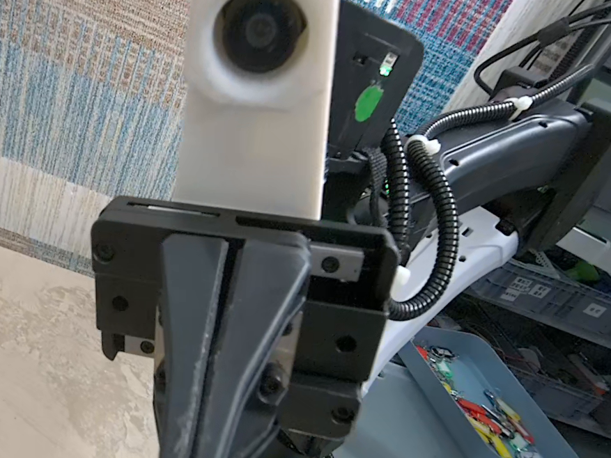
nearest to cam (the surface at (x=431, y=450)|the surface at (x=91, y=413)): the surface at (x=91, y=413)
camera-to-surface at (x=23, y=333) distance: 47.4 centimeters
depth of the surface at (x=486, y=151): 38.2 centimeters
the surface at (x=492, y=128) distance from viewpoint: 41.5 centimeters
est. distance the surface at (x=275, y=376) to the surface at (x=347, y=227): 5.1 centimeters
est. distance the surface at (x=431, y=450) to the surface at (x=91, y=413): 49.1 centimeters
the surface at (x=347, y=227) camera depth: 16.4 centimeters
